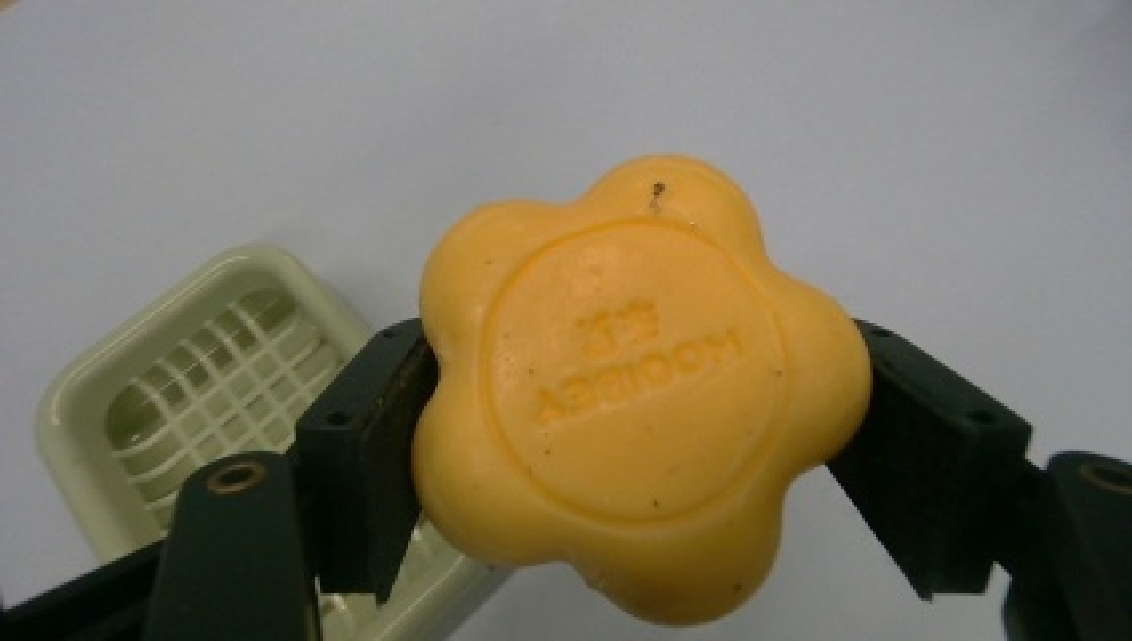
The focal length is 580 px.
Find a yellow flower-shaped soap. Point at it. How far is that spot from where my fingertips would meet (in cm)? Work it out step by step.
Where the fingertips would meet: pixel (615, 359), depth ≈ 11.4 cm
Yellow flower-shaped soap: pixel (655, 385), depth ≈ 6.8 cm
Ahead = object depth - fingertip depth = 6.8 - 11.4 = -4.6 cm
Right of the fingertips ≈ 0.1 cm
Down from the fingertips ≈ 0.0 cm
Straight-line distance = √(ahead² + right² + down²) = √((-4.6)² + 0.1² + 0.0²) = 4.6 cm
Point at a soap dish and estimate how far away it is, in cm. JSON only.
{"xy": [190, 391], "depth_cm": 17.7}
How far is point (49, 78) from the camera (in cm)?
24.3
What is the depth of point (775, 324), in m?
0.070
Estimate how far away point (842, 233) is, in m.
0.204
